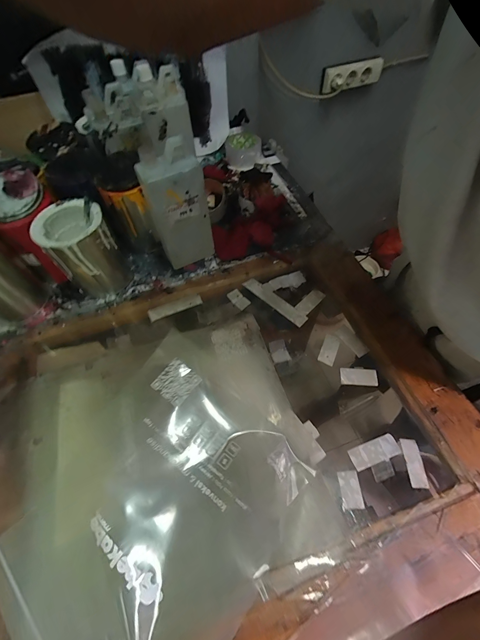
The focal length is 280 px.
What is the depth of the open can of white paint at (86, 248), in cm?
50.3
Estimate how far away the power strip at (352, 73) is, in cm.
87.8
